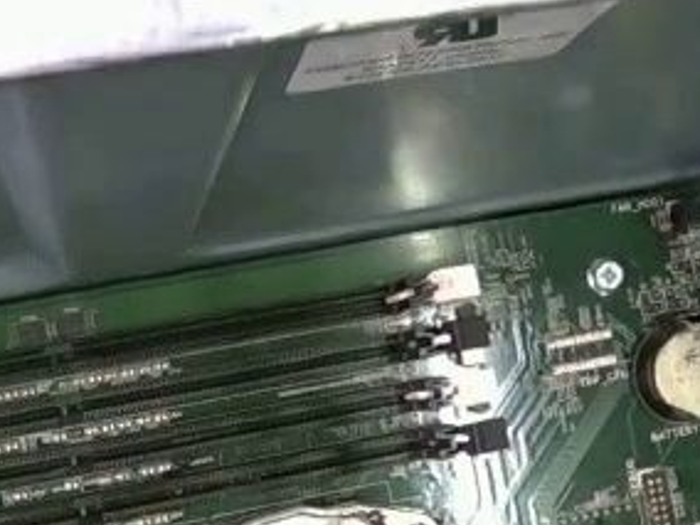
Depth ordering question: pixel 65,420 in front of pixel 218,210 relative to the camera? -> nope
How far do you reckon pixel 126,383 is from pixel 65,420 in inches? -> approximately 0.6in
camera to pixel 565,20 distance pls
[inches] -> approximately 4.0in
